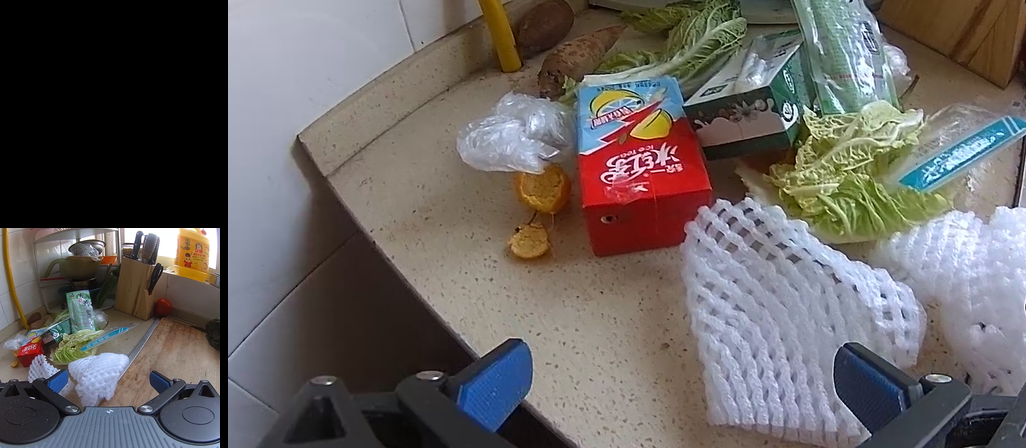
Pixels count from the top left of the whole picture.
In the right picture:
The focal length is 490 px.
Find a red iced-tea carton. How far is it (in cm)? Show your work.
Pixel: (636, 165)
Edge pixels: (578, 169), (702, 153)
Size in the image = √((702 - 578)² + (169 - 153)²) = 125 px
Physical size ≈ 6.6 cm
Depth = focal length × physical size / size in the image = 490 × 6.6 / 125 = 25.9 cm
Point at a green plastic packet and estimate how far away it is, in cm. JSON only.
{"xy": [837, 28], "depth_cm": 28.7}
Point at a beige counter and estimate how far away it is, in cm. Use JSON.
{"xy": [431, 236], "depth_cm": 27.1}
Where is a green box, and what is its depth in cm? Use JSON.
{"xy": [744, 99], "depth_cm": 24.4}
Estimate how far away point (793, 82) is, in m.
0.263
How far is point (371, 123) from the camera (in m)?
0.326
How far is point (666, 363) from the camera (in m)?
0.222
